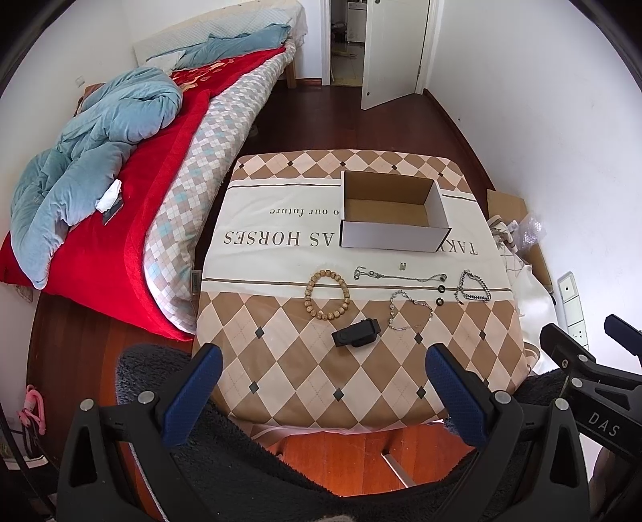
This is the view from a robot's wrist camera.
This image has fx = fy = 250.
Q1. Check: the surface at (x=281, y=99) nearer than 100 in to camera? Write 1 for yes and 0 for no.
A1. 1

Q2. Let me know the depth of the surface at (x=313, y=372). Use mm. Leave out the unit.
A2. 327

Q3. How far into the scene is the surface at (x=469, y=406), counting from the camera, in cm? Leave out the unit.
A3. 6.5

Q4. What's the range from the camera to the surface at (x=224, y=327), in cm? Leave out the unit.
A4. 35.5

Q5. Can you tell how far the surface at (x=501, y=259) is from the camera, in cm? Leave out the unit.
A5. 40.9

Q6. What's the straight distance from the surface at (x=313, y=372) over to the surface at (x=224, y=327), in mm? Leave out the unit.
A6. 152

